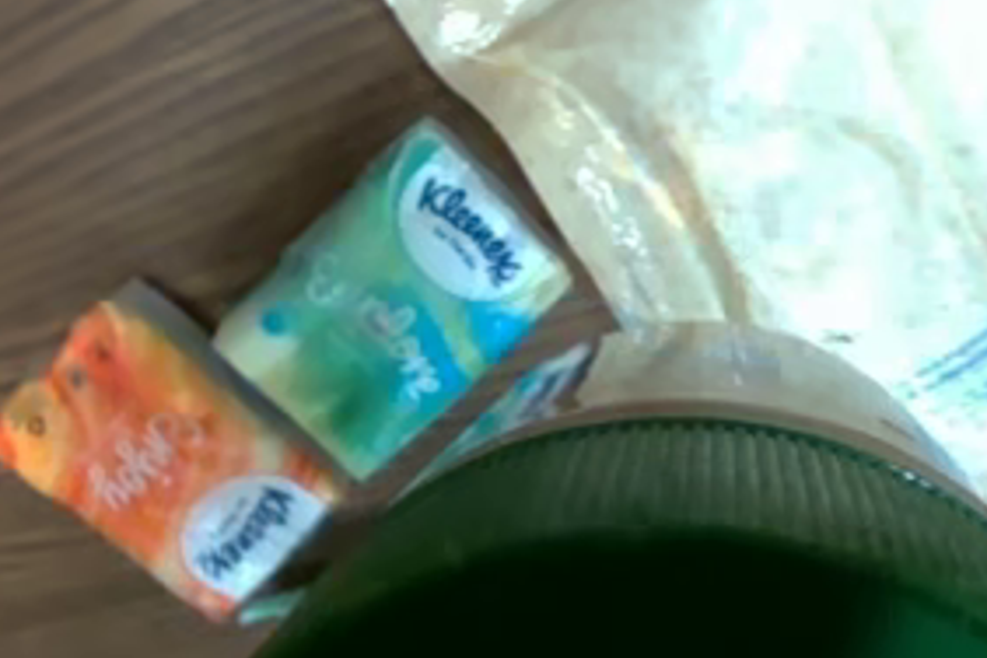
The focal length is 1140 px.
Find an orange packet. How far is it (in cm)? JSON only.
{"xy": [134, 435], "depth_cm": 27.0}
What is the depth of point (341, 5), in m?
0.28
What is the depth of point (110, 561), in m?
0.31
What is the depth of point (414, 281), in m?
0.27
